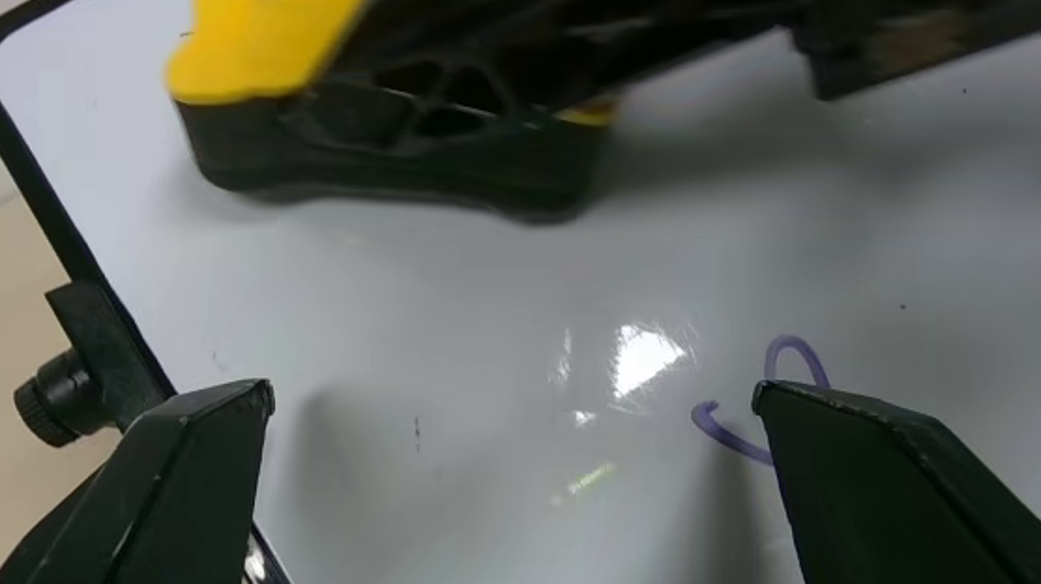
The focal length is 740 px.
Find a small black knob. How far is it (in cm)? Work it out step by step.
Location: (58, 403)
Edge pixels: (22, 420), (96, 384)
Size in pixels = √((96 − 22)² + (420 − 384)²) = 82 px
Physical size ≈ 1.3 cm
Distance from the camera = focal length × physical size / size in pixels = 740 × 1.3 / 82 = 11.7 cm
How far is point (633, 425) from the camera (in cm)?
11.7
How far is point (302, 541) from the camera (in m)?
0.113
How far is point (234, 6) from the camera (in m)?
0.116
